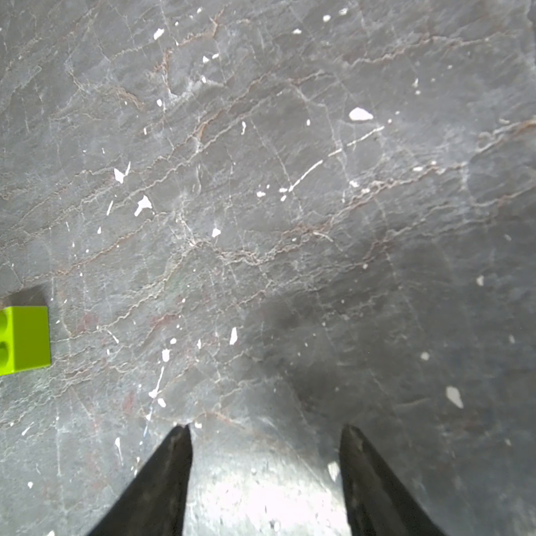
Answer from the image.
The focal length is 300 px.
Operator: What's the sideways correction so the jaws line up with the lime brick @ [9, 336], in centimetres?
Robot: Probably 13.3cm to the left.
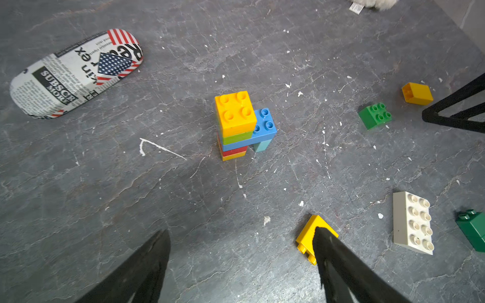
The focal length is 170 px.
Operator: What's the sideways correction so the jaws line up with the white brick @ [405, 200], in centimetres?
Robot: Probably 21.6cm to the right.
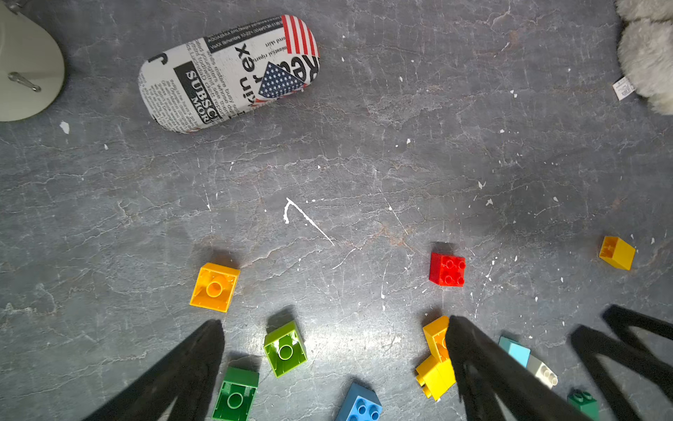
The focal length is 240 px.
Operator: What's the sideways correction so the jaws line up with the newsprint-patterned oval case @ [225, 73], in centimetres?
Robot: Probably 9.5cm to the left.
